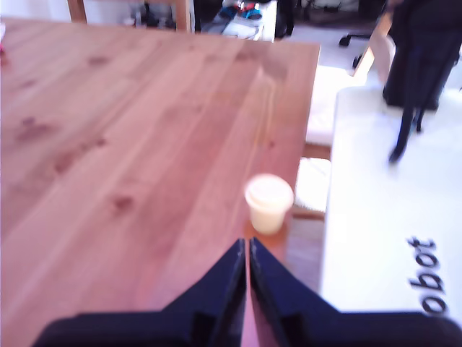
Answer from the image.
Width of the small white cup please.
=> The small white cup: about 3.5 cm.
